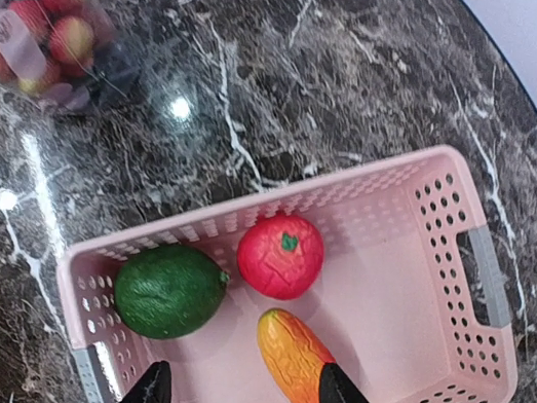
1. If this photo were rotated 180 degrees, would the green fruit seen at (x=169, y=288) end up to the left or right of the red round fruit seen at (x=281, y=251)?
right
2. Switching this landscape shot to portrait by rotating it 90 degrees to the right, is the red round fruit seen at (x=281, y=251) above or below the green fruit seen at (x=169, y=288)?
below
